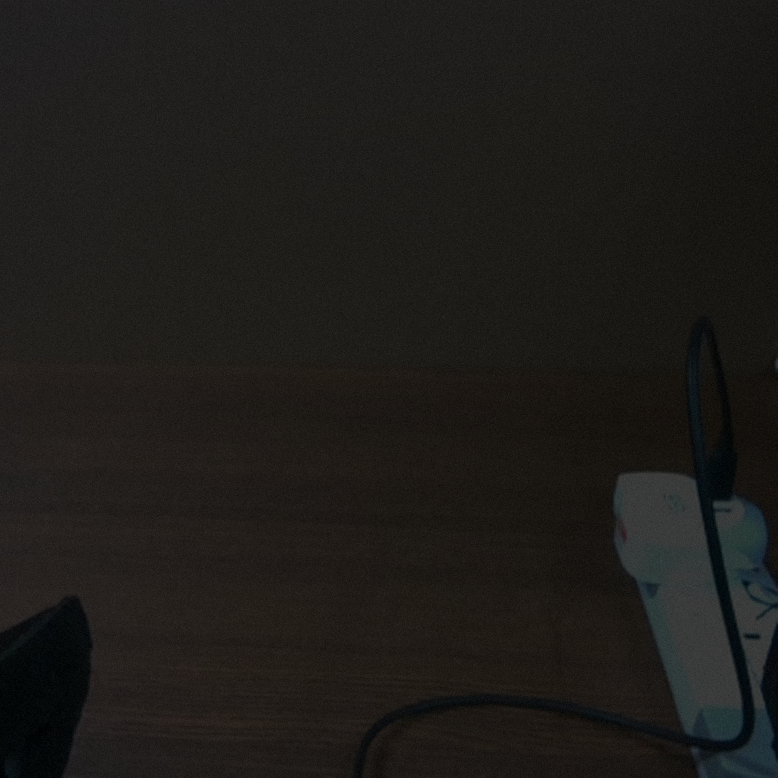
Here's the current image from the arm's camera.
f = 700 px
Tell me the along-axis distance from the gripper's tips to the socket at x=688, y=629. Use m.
0.175 metres.
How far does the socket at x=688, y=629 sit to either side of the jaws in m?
0.118 metres right.
